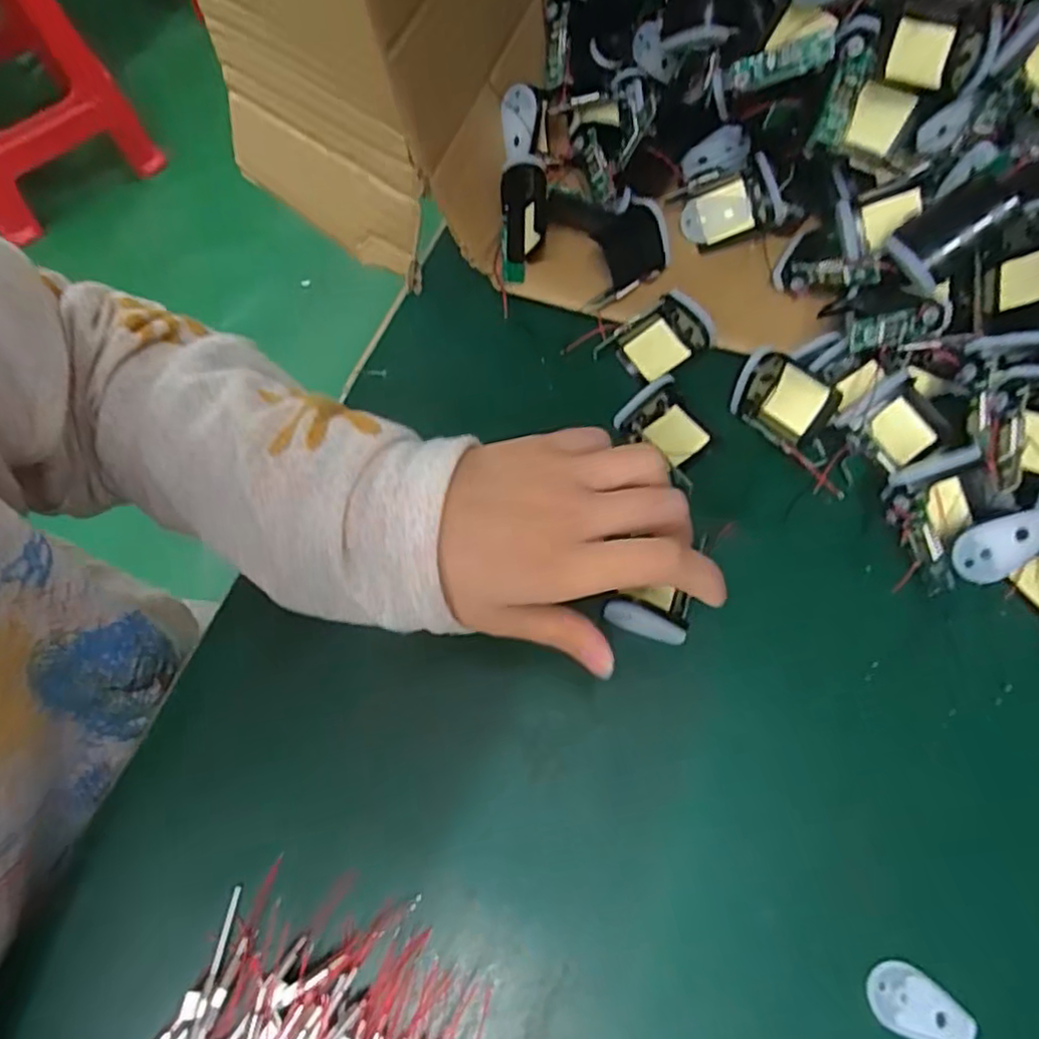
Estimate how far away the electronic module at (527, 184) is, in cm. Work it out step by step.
Endpoints: (522, 83), (521, 283)
Actual size ~ 10.5 cm
Size in pixels = sqrt((522 - 521)**2 + (283 - 83)**2) = 200 px
Focal length ~ 680 px
Depth = focal length * actual size / size in pixels = 680 * 10.5 / 200 = 35.7 cm
